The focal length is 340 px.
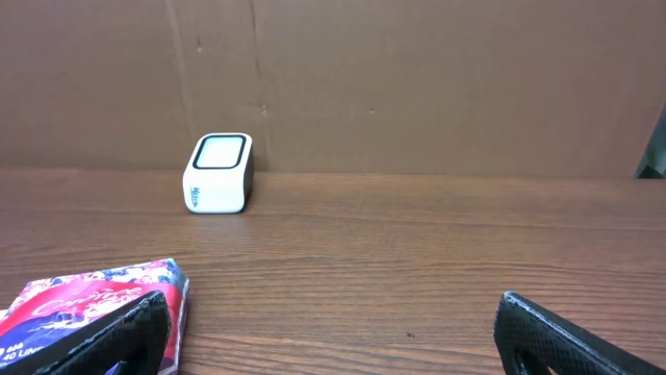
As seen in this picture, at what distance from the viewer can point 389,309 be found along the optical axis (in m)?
0.330

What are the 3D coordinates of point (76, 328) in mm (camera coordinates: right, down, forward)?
(-185, 104, 244)

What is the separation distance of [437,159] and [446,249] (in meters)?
0.244

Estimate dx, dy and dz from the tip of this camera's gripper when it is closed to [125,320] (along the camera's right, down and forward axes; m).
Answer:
(-0.046, -0.005, -0.019)

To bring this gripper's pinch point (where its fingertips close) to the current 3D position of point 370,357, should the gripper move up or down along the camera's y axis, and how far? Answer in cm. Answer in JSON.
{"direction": "down", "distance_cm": 11.0}

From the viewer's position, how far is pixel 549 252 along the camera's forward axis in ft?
1.337

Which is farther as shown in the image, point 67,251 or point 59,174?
point 59,174

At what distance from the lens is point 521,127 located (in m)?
0.580

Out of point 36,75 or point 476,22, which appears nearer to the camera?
point 476,22

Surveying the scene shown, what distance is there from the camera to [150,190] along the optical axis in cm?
58.4

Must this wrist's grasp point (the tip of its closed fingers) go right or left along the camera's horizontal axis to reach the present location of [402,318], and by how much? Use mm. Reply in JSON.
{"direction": "right", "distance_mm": 69}

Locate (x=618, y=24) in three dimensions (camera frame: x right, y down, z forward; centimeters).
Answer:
(43.1, -24.1, 50.0)

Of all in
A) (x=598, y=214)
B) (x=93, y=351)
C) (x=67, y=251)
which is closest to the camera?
(x=93, y=351)

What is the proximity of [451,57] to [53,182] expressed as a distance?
2.424 ft

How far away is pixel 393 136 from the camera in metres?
0.607

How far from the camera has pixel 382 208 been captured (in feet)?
1.683

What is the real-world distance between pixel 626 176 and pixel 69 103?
40.87 inches

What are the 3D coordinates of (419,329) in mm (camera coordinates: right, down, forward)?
(82, 131, 308)

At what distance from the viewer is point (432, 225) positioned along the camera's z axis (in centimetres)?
46.8

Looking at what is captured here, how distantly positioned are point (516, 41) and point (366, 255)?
413mm

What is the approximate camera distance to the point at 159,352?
90 millimetres

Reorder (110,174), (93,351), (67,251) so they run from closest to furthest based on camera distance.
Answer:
(93,351) < (67,251) < (110,174)

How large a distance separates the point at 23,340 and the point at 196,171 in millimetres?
286

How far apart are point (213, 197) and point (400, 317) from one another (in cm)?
31.1

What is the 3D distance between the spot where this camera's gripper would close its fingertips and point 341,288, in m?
0.274

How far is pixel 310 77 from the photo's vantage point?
0.574 m

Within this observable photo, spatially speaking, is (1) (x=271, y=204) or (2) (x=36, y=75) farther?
(2) (x=36, y=75)
